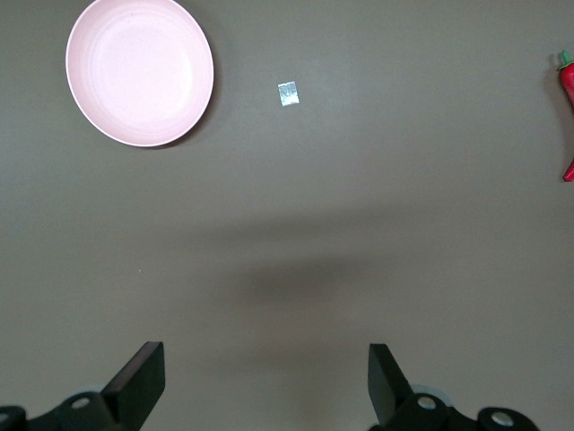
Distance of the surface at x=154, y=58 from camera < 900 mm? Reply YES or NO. YES
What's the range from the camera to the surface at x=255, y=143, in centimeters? ~50 cm
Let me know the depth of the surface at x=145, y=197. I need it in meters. ~0.52 m
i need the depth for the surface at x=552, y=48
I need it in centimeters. ~47 cm
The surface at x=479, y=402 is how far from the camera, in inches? ~23 in
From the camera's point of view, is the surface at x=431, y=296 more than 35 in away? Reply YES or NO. NO
